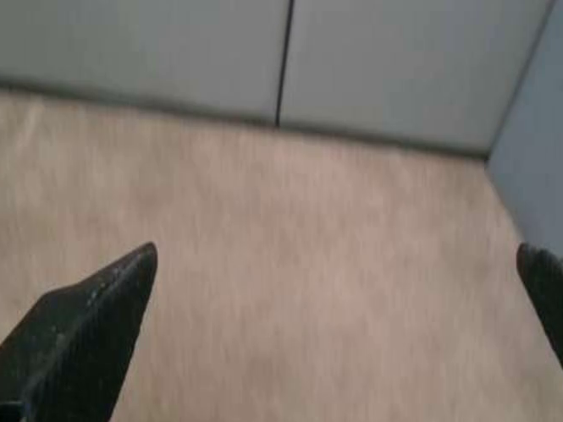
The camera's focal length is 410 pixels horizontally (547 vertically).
Determine whether the point at column 320, row 157 is positioned at a distance of less than 0.4 m from the camera.
(A) No
(B) Yes
A
What's the distance to the point at column 431, row 402 from the camera position?
(A) 0.251 m
(B) 0.143 m
(C) 0.440 m
C
Distance of the point at column 317, row 225 from the lens?
(A) 5.877 m
(B) 2.749 m
(C) 0.602 m
(D) 1.286 m
C
For this image, determine the depth of the point at column 296, row 220.
(A) 1.282 m
(B) 0.603 m
(C) 1.869 m
(D) 0.879 m
B
